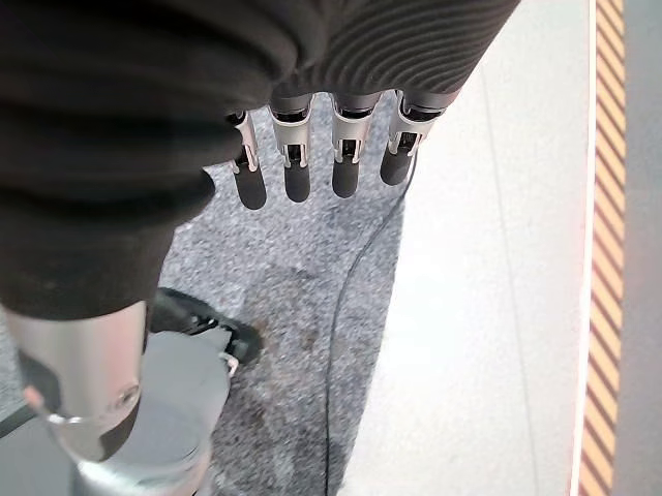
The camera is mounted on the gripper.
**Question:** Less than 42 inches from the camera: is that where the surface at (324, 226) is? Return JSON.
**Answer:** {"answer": true}

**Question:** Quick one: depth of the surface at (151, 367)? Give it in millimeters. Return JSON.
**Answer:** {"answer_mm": 265}

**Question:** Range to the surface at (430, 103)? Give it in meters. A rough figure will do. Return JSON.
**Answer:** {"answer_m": 0.13}

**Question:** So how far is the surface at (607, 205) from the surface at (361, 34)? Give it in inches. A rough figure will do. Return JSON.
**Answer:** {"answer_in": 36}

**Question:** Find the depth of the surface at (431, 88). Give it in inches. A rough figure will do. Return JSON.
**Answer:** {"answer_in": 4}

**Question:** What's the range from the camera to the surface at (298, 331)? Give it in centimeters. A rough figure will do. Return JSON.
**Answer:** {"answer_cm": 54}

